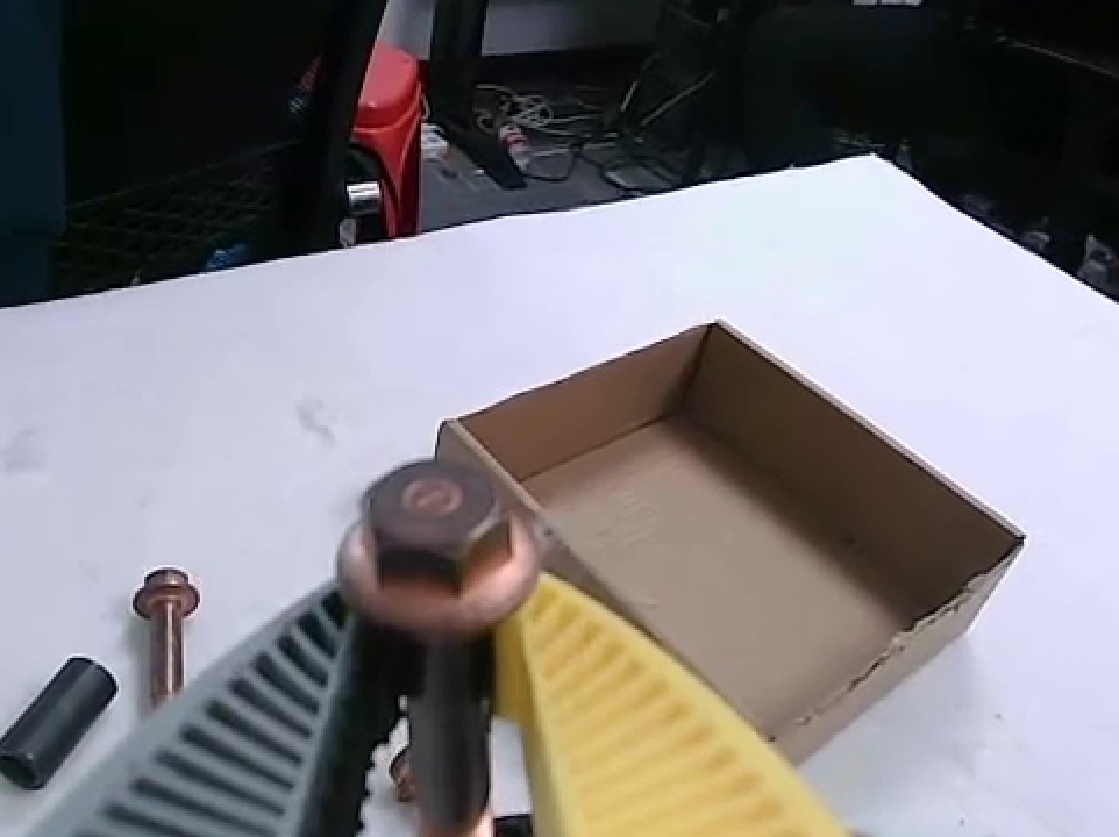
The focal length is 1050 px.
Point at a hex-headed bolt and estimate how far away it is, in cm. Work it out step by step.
Pixel: (436, 521)
Edge pixels: (366, 525), (508, 525)
Span in the image = 508 - 366 = 142 px
Real span ~ 1.5 cm
Distance from the camera = focal length * real span / span in the image = 1050 * 1.5 / 142 = 11.1 cm
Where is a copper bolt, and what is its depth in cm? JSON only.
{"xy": [166, 598], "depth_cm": 34.0}
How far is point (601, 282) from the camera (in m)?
0.560
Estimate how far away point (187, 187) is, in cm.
73.5
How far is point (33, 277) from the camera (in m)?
0.503
